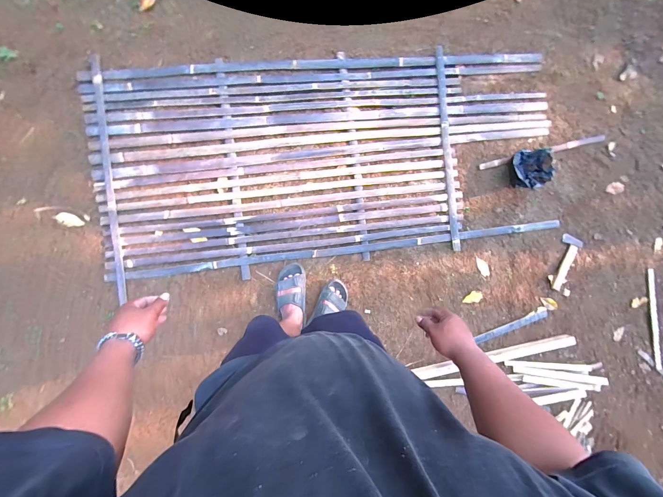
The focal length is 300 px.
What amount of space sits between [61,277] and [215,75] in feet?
3.22

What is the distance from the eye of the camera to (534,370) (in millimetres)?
1333

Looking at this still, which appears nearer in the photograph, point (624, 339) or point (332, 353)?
point (332, 353)

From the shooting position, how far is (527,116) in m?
1.37

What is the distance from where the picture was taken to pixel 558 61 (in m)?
1.40

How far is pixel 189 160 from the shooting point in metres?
1.17

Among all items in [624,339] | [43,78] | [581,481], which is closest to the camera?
[581,481]

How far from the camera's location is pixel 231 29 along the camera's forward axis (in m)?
1.19

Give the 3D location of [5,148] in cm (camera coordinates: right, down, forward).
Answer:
(-119.6, -36.8, 109.2)

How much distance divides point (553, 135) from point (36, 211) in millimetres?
2178

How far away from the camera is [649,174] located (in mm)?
1448

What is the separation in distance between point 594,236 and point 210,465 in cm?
182.7

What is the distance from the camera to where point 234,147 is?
119.2 centimetres

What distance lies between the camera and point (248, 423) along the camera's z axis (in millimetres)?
200

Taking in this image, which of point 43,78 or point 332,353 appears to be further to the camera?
point 43,78

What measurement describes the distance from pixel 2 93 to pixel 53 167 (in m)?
0.30

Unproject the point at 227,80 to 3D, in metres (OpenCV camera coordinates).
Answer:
(-0.412, -0.663, 1.178)

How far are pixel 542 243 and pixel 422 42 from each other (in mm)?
1050

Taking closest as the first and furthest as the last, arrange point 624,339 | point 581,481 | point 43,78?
point 581,481
point 43,78
point 624,339

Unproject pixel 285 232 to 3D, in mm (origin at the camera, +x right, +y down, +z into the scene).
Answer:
(-191, -67, 1238)

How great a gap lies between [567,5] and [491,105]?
60.6 cm

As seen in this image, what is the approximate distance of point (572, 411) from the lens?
132.8 cm

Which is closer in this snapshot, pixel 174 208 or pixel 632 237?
pixel 174 208
